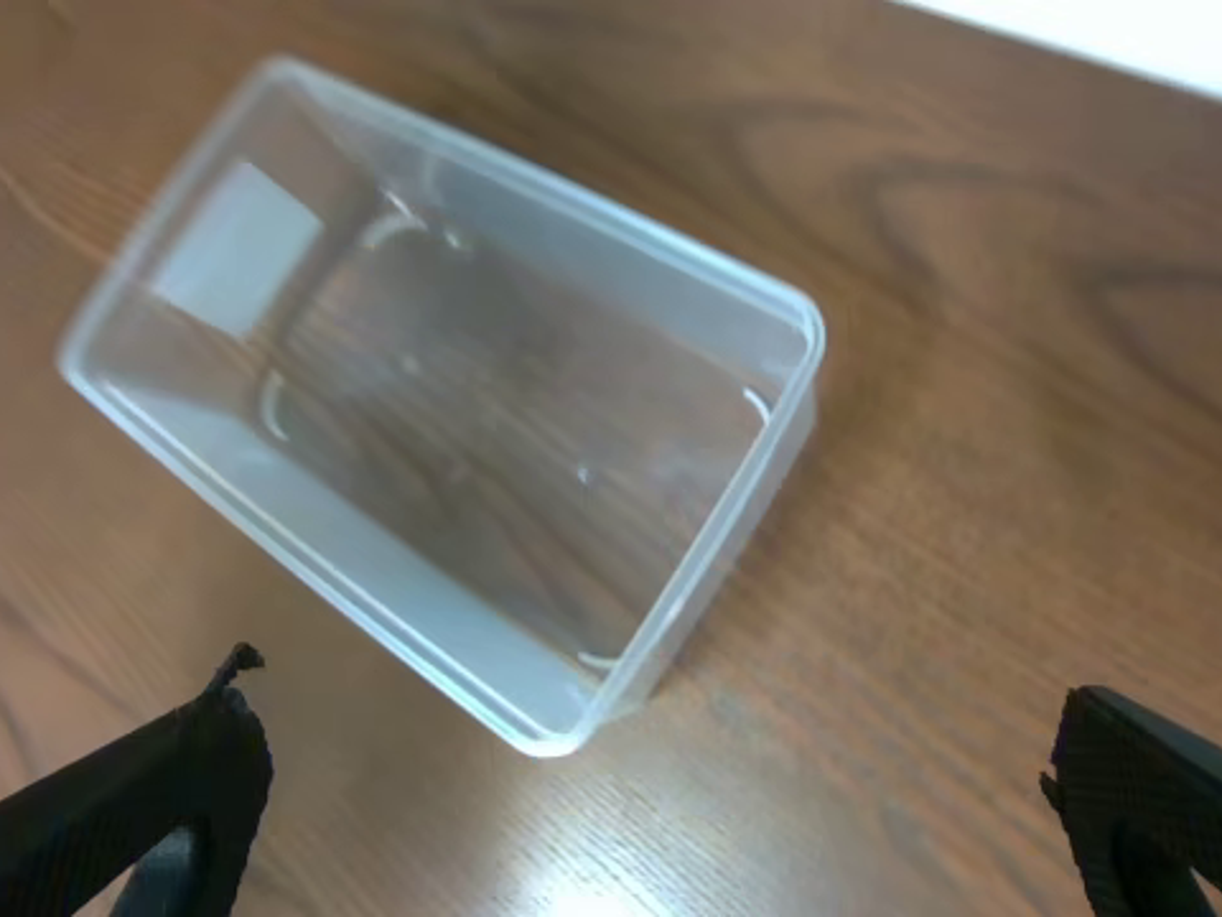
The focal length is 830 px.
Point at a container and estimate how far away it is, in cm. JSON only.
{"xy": [464, 380], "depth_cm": 43.5}
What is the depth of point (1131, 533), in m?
0.330
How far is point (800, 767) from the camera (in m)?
0.342
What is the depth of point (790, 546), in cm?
36.7
